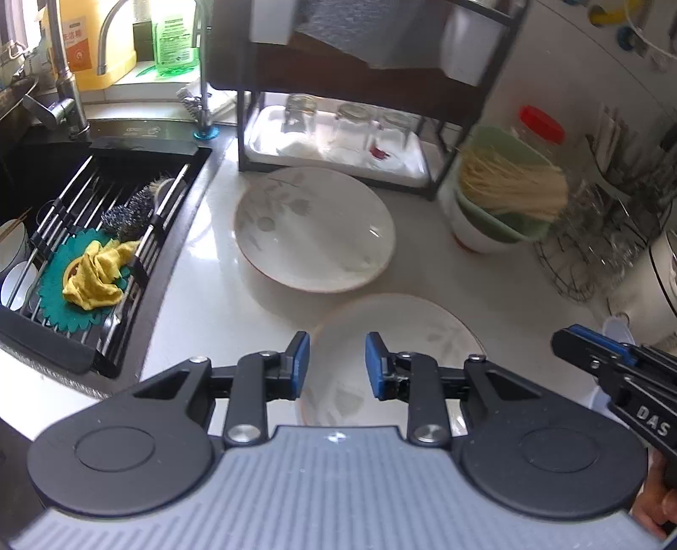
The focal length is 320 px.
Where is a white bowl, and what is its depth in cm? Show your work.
Location: (313, 229)
Edges: (234, 220), (394, 240)
Size in pixels = sqrt((394 - 234)^2 + (240 - 220)^2) = 161 px
Physical size ≈ 18.5 cm
Distance = focal length * physical size / size in pixels = 320 * 18.5 / 161 = 36.8 cm
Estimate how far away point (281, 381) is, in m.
0.097
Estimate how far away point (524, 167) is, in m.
0.348
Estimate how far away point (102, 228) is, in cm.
41.4
